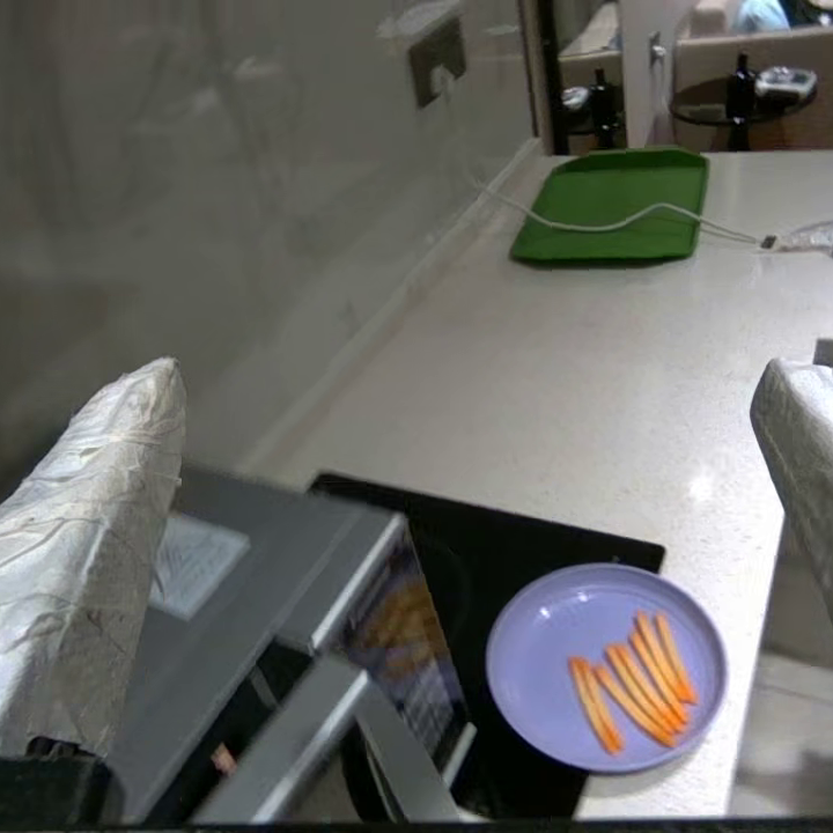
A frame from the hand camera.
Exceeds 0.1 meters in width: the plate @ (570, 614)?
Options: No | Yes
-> Yes
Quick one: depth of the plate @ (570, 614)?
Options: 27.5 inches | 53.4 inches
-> 27.5 inches
